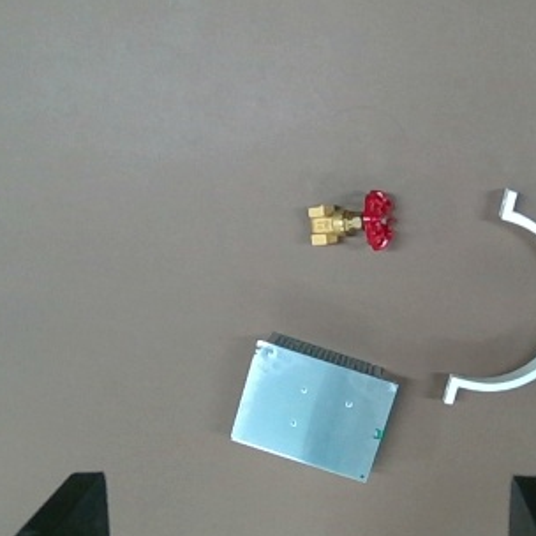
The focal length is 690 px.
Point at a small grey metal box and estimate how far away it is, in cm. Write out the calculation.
Pixel: (312, 425)
Edges: (245, 384), (386, 429)
Span in the image = √((386 − 245)² + (429 − 384)²) = 148 px
True span ≈ 13.1 cm
Depth = focal length × true span ÷ span in the image = 690 × 13.1 ÷ 148 = 61.1 cm
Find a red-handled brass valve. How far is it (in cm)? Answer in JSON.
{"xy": [355, 224], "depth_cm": 59.4}
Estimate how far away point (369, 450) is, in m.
0.608
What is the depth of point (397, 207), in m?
0.615
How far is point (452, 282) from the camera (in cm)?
62.0
